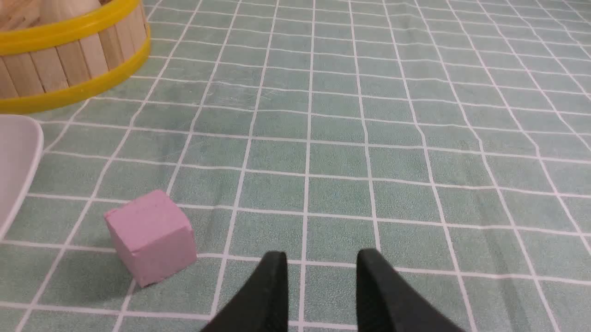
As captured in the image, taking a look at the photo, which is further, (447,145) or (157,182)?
(447,145)

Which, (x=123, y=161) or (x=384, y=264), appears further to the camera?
(x=123, y=161)

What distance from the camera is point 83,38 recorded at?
1.130 ft

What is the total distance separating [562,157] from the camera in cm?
35.1

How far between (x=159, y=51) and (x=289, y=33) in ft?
0.492

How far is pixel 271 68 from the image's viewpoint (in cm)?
43.6

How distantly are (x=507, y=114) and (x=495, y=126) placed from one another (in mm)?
27

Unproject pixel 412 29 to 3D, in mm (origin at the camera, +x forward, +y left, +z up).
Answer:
(526, -135, 181)

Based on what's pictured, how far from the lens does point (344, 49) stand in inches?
18.79

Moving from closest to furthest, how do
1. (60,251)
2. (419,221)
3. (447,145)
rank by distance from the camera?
(60,251)
(419,221)
(447,145)

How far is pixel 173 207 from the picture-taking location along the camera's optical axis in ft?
0.779

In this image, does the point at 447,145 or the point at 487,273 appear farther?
the point at 447,145

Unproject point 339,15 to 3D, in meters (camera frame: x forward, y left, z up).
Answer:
(0.547, -0.045, 0.206)

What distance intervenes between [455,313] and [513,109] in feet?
0.799

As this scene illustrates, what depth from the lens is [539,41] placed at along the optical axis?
0.516m

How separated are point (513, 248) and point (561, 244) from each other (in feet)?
0.116

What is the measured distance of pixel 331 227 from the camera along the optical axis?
0.282 metres

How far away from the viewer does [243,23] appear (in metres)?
0.511

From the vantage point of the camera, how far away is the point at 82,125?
34.6cm

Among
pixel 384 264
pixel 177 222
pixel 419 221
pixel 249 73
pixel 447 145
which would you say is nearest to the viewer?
pixel 384 264

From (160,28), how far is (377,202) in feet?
1.121

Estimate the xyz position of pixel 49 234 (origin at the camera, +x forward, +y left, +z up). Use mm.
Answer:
(264, 160, -38)

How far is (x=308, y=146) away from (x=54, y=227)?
18.8 centimetres
